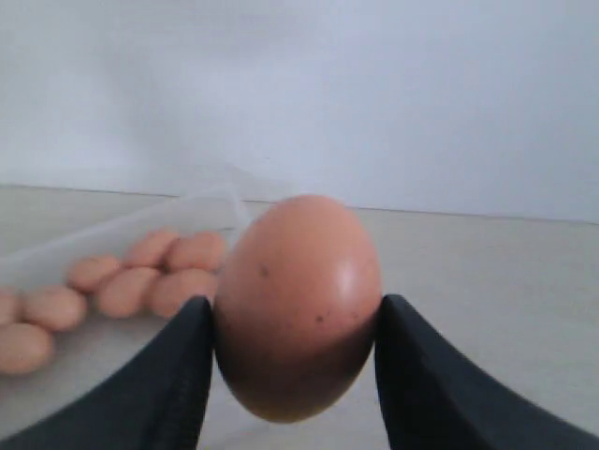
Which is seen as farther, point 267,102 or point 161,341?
point 267,102

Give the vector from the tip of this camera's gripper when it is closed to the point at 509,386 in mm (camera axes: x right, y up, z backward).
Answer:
(160, -104, -230)

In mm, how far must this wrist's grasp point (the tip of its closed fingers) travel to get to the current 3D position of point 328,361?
19

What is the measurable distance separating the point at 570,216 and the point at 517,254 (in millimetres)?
73

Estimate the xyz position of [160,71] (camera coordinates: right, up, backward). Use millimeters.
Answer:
(-137, 134, -463)

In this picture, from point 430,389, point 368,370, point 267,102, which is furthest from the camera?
point 267,102

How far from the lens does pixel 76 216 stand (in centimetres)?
56.8

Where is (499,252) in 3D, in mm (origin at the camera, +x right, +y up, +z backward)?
(197, -46, -454)

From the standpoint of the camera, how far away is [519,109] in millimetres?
405

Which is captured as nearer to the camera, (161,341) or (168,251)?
(161,341)

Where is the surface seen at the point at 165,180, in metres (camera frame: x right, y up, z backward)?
(-0.163, 0.031, -0.568)

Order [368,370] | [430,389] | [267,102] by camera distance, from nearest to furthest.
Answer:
[430,389], [368,370], [267,102]

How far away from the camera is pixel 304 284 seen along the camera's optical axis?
101 millimetres

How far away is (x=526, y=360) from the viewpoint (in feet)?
1.201

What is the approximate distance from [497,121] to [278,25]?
212 millimetres

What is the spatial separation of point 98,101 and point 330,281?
48.3 cm

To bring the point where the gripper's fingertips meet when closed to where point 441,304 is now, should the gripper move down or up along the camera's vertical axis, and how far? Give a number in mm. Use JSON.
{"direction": "down", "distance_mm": 56}

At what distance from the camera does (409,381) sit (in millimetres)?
95

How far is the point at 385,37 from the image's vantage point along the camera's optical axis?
1.277ft

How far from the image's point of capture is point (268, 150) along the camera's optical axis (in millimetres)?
497

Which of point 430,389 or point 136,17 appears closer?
point 430,389

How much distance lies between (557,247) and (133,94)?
17.92 inches

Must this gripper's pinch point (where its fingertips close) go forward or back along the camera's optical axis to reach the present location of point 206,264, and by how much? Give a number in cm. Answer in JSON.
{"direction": "forward", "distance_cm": 31.2}

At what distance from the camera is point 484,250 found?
0.458m

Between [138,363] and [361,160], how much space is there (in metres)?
0.411

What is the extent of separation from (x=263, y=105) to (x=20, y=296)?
28.3cm

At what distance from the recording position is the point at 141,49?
1.476ft
